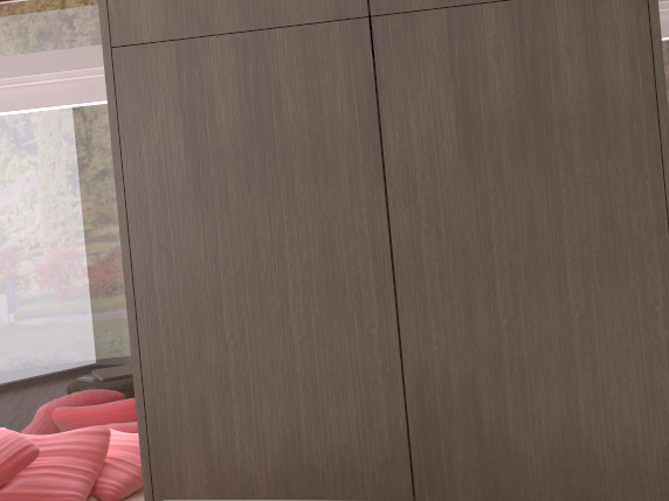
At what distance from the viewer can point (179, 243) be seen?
2691 mm

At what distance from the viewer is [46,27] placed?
3.36 m

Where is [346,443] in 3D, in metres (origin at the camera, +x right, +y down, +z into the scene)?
(0.03, 0.50, 2.68)

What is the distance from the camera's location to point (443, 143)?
2.65 meters

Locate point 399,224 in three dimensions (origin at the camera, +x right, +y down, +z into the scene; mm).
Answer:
(164, -66, 2664)

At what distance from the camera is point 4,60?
335cm

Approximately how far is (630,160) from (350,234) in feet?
2.34

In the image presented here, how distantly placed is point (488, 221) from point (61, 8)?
1636 millimetres

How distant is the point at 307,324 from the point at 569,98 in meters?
0.87

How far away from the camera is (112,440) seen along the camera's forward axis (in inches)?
129

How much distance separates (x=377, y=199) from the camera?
266 cm

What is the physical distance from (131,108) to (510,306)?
1102 millimetres

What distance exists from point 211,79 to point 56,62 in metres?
0.91

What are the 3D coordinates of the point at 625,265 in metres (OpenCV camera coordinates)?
(0.72, 0.04, 2.64)

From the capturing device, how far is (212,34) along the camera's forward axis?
2.68 metres

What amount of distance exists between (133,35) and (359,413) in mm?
1147

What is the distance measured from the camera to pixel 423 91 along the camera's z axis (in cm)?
265

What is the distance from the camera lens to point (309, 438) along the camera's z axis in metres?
2.69
